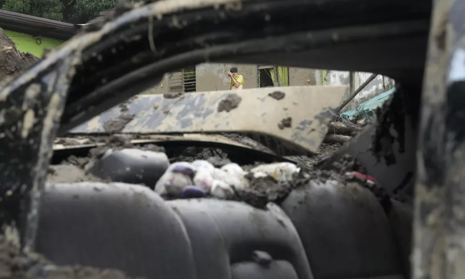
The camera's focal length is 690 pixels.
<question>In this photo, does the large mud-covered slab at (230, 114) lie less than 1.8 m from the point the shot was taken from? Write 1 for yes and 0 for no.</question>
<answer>0</answer>
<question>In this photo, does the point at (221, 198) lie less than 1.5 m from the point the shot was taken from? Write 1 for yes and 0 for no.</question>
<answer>0</answer>
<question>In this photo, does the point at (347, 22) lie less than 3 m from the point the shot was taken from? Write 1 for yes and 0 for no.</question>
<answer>1</answer>
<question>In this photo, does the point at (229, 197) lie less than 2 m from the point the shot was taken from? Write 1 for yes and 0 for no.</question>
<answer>0</answer>
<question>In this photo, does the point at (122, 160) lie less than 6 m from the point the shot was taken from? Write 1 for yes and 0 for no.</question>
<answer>1</answer>
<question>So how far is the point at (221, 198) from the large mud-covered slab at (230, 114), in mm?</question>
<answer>778 mm</answer>
